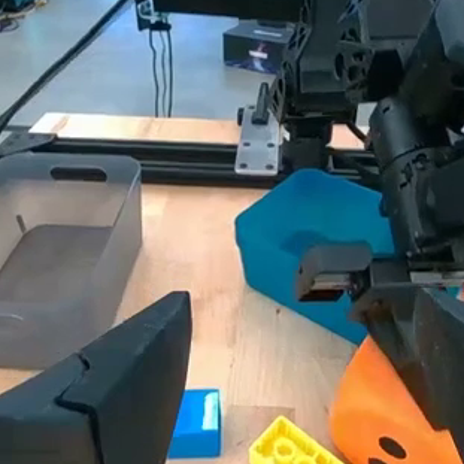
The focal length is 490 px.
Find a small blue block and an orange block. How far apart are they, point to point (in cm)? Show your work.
Small blue block: pixel (196, 439), depth ~ 30.2 cm
Orange block: pixel (397, 452), depth ~ 26.7 cm
Gap across the image ~ 11.6 cm
Depth gap = 30.2 - 26.7 = 3.5 cm
Distance = sqrt(gap across the image**2 + depth gap**2) = sqrt(11.6**2 + 3.5**2) = 12.1 cm
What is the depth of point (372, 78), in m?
0.314
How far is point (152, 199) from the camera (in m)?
0.554
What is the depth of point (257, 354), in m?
0.384
